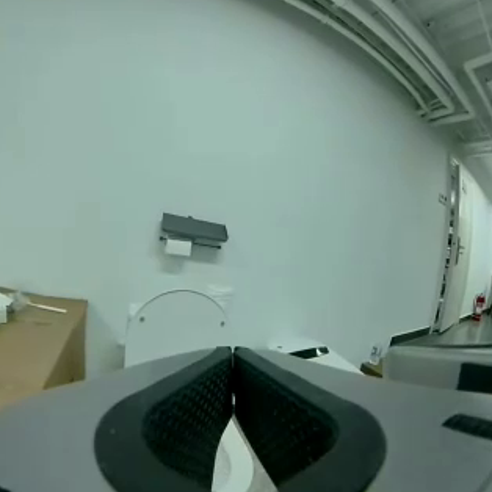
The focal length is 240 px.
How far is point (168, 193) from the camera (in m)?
1.004
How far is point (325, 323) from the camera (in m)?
1.369
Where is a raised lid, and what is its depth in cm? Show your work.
Location: (180, 329)
Endpoints: (126, 333), (224, 312)
Size in the image = √((224 - 126)² + (333 - 312)²) = 100 px
Physical size ≈ 33.5 cm
Depth = focal length × physical size / size in the image = 240 × 33.5 / 100 = 80.4 cm
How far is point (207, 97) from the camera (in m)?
1.047
